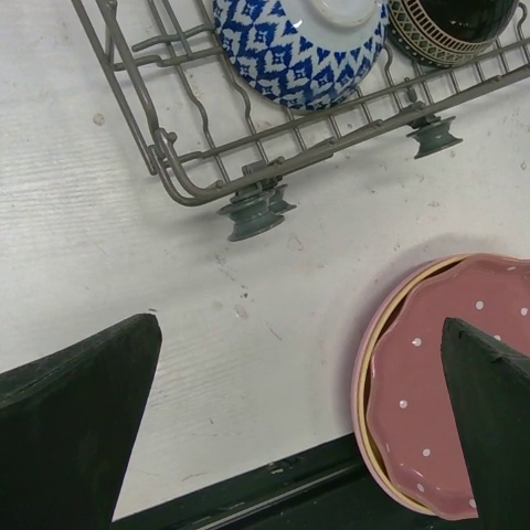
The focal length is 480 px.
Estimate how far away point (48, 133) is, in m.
0.269
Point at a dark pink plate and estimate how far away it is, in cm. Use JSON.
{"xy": [505, 293], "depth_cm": 35.8}
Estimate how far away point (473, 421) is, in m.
0.118
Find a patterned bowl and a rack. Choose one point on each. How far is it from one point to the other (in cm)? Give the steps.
Patterned bowl: at (303, 44), depth ≈ 27.3 cm
Rack: at (170, 54), depth ≈ 29.3 cm
Difference in the image plane ≈ 8.2 cm
Depth difference = 29.3 − 27.3 = 2.0 cm
Distance = √(difference in the image plane² + depth difference²) = √(8.2² + 2.0²) = 8.4 cm
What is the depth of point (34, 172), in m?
0.267
